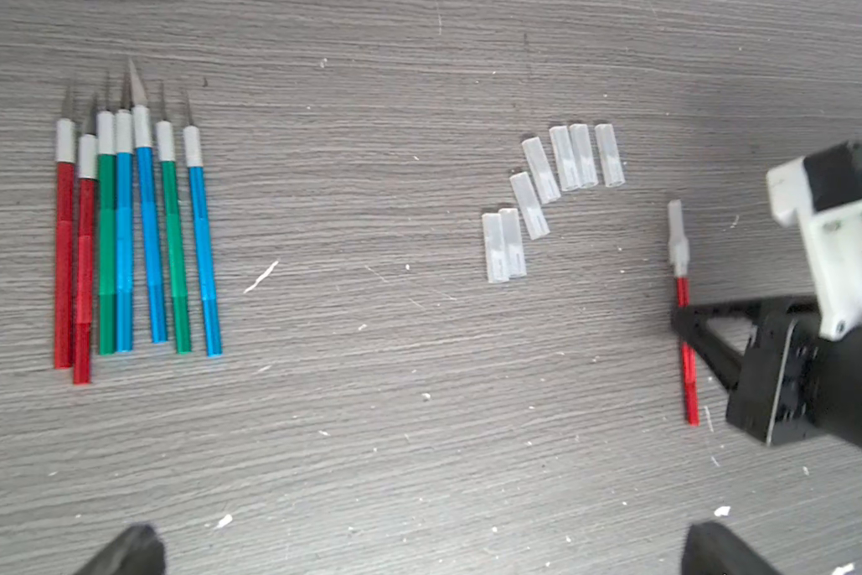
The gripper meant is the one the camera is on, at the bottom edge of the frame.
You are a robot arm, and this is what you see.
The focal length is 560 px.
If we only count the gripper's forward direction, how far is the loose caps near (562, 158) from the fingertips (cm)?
29.5

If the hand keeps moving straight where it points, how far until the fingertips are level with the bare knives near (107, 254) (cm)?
18.6

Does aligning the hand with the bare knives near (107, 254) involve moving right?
No

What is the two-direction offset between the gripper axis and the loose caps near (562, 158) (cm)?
right: 9.8; down: 3.4

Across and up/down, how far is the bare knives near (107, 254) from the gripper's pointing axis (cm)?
left: 15.3; down: 4.3

